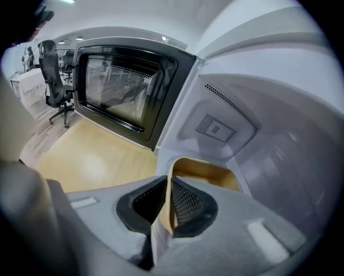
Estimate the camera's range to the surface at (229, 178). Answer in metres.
about 0.147 m

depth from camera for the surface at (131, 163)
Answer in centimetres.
about 19.3 cm

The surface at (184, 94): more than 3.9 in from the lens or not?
yep

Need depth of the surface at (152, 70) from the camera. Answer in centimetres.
about 13.5 cm

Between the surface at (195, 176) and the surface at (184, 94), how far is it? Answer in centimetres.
about 16.1 cm

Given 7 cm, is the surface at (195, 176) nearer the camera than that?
nope

